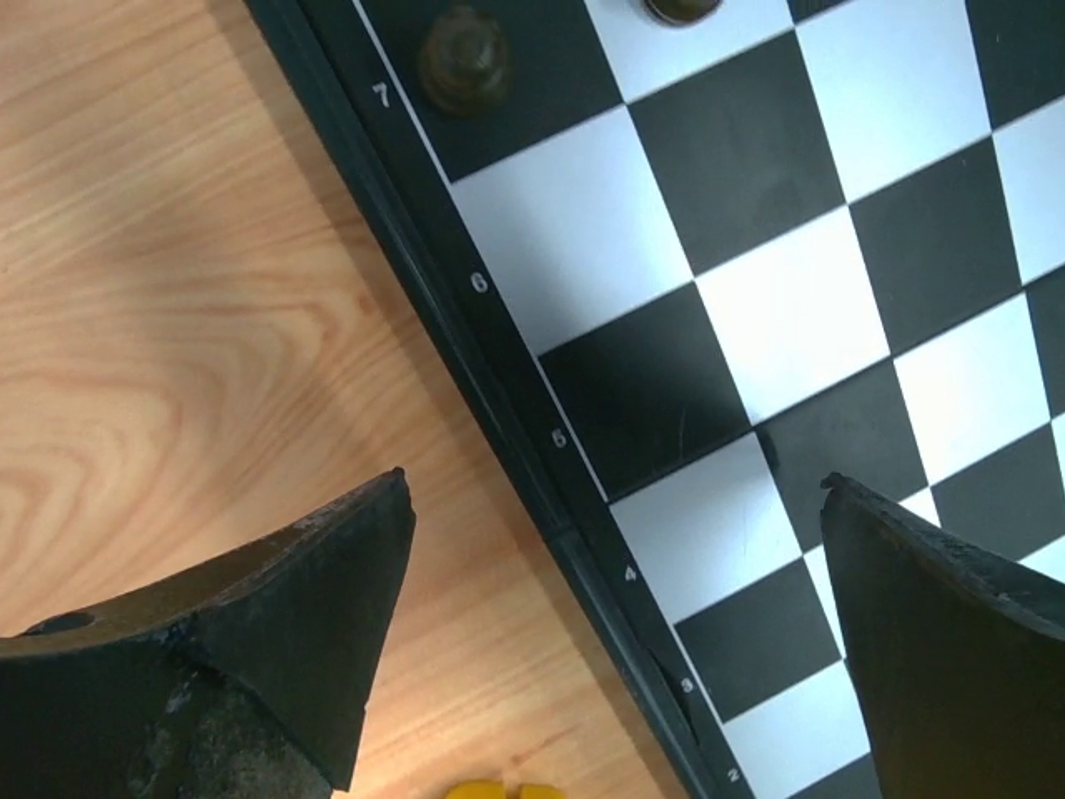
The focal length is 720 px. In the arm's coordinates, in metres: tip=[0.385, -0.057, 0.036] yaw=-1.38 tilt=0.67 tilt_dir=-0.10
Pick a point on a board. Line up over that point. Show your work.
Board: at (877, 240)
Going straight down, the gripper lands at: (596, 456)
Offset right in the image: about 0.066 m
Offset up in the image: about 0.050 m
Image right, in the arm's axes = (cos(yaw), sin(yaw)) = (cos(-1.38), sin(-1.38)) = (0.190, -0.982)
Image up, in the arm's axes = (-sin(yaw), cos(yaw)) = (0.982, 0.190)
Move = offset right * image right + offset up * image up = 0.066 * (0.190, -0.982) + 0.050 * (0.982, 0.190) = (0.062, -0.055) m
New position = tip + move = (0.385, -0.057) + (0.062, -0.055) = (0.447, -0.112) m
Length of the move = sqrt(0.062^2 + (-0.055)^2) = 0.083 m
Lined up already (within 0.02 m)? 0.083 >= 0.02, so no
